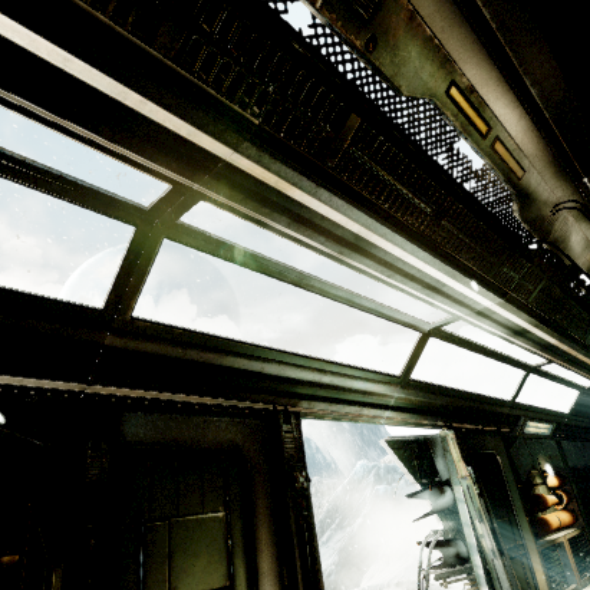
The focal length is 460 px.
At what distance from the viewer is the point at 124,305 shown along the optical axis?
9.97 ft

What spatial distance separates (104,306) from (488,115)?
2991 millimetres

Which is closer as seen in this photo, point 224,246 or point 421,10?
point 421,10

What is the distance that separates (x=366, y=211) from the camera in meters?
3.15

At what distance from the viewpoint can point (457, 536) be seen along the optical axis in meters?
6.72

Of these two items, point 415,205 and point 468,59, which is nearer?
point 468,59

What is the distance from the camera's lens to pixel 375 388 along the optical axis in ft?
17.0

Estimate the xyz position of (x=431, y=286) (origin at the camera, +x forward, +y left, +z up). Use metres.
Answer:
(4.35, -1.30, 0.08)

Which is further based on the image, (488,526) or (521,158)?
(488,526)

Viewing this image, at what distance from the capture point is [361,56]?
254cm

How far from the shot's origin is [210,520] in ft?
11.3

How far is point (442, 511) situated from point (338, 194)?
229 inches

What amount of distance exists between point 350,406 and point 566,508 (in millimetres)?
7795

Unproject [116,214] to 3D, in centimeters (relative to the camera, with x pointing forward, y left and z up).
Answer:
(281, 108, 49)

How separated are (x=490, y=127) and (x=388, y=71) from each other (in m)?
1.16

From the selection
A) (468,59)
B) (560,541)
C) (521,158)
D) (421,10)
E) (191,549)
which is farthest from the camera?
(560,541)

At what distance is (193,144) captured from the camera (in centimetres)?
242

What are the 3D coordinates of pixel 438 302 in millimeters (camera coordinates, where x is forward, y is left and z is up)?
(4716, -1485, -71)

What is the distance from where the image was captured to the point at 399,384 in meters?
5.47

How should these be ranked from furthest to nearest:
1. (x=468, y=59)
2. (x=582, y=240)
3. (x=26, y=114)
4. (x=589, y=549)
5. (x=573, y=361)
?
1. (x=589, y=549)
2. (x=573, y=361)
3. (x=582, y=240)
4. (x=468, y=59)
5. (x=26, y=114)

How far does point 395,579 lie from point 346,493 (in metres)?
7.89

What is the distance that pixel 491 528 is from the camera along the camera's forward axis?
6.14 metres

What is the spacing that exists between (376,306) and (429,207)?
139 centimetres
